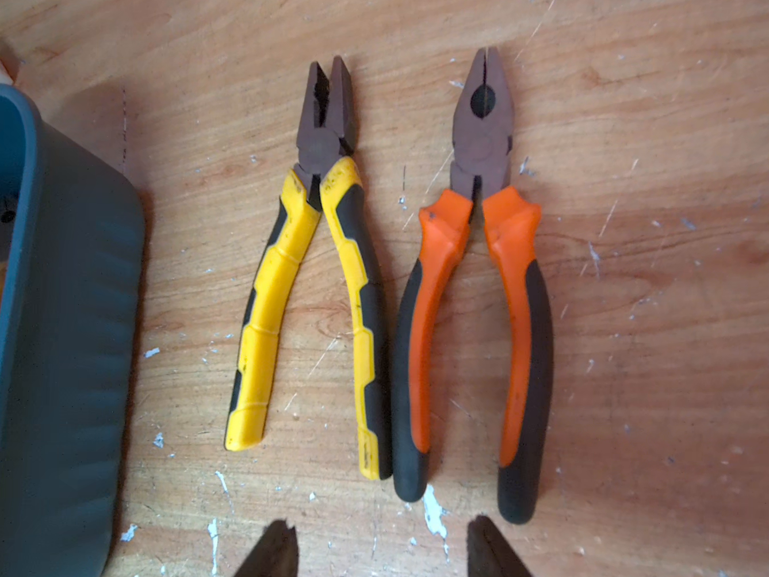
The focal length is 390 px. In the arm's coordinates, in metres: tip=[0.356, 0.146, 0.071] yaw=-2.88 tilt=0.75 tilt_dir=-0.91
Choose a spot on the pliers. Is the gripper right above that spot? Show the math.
Pliers: at (482, 144)
Spot straight below the gripper: (432, 494)
Error right in the picture ≈ 0.026 m
Error up in the picture ≈ 0.121 m
Picture right, in the arm's axes = (cos(yaw), sin(yaw)) = (cos(-2.88), sin(-2.88)) = (-0.966, -0.259)
Picture up, in the arm's axes = (-sin(yaw), cos(yaw)) = (0.259, -0.966)
Move = error right · picture right + error up · picture up = 0.026 · (-0.966, -0.259) + 0.121 · (0.259, -0.966) = (0.006, -0.124) m
New position = tip + move = (0.356, 0.146) + (0.006, -0.124) = (0.362, 0.022) m
Distance to move = √(0.006² + (-0.124)²) = 0.124 m
Lined up (within 0.02 m)? 0.124 ≥ 0.02, so no
